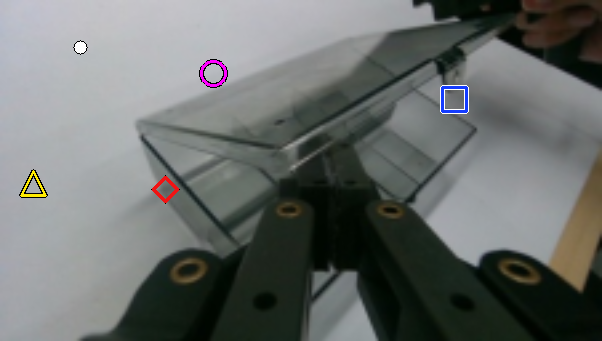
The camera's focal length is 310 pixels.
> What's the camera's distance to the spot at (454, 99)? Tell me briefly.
Its depth is about 0.325 metres.
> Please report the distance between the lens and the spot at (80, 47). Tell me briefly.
The camera is 0.273 metres from the spot at (80, 47).
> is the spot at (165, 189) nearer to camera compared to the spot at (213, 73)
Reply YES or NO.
YES
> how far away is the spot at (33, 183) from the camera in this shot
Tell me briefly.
Somewhere near 0.184 metres.
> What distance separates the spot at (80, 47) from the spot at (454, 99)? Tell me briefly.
About 0.365 metres apart.
